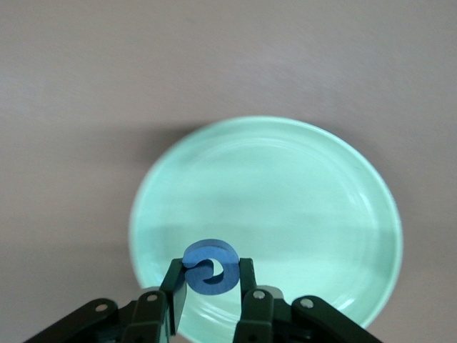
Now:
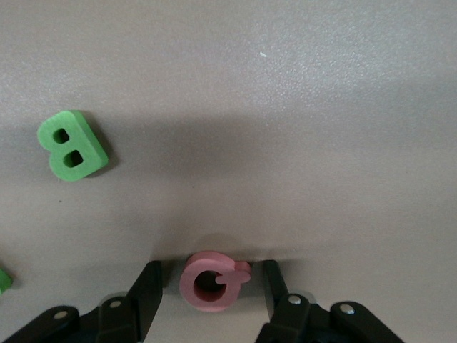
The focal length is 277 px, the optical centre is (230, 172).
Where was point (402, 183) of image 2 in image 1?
[29, 206]
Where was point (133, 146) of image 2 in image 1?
out of view
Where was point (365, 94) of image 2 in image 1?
[0, 156]
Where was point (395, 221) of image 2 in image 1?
[31, 227]
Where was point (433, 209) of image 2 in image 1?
[49, 223]
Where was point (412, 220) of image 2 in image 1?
[40, 228]
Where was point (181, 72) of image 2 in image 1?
out of view
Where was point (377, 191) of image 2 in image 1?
[17, 209]
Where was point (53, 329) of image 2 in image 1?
on the gripper
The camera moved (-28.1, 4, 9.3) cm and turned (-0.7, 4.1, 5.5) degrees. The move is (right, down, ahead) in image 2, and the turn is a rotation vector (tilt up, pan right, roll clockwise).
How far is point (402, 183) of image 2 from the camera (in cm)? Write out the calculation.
Same point in image 1: (29, 206)
Lens distortion: small
With the camera's turn undone = (29, 206) rotated by (0.7, -4.1, -5.5) degrees = (2, 226)
Shift in x = 2 − 402 = -400 px
Pixels from centre = 2 − 230 = -228 px
Depth = (focal length × move right − pixels from centre × move ahead) ÷ shift = (277 × (-28.1) − (-228) × 9.3) ÷ (-400) = (-7783.7 − (-2120.4)) ÷ (-400) = -5663.3 ÷ (-400) = 14.2 cm
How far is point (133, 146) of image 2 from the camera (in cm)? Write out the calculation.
Same point in image 1: out of view, so can't triangulate
Depth ≈ 13.7 cm
